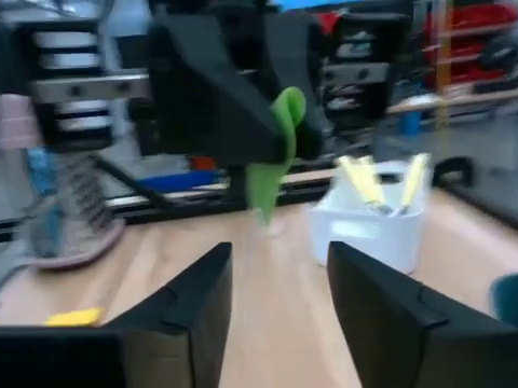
**Question:** What is the distance that the fingertips are from the green utensil at pixel (266, 186) (millimeters)? Just the number.
**Answer:** 26

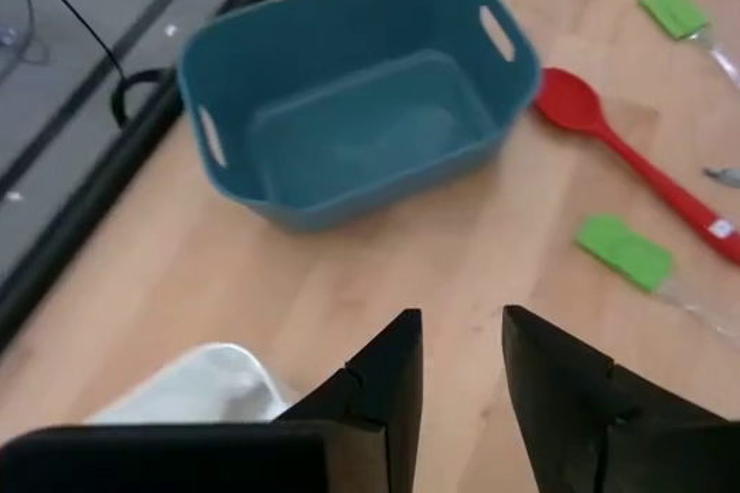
**Question:** What is the distance that the fingertips are from the white tub at pixel (201, 387) (millimeters)? Just the number.
**Answer:** 171

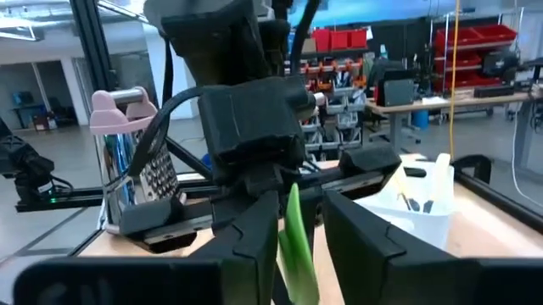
**Question:** What is the distance that the fingertips are from the green blade at pixel (295, 241) (millimeters)? Just the number.
**Answer:** 16

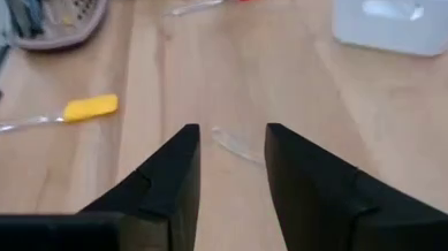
**Question:** What is the distance that the fingertips are from the white tub at pixel (407, 10) (millimeters)? Just the number.
**Answer:** 362

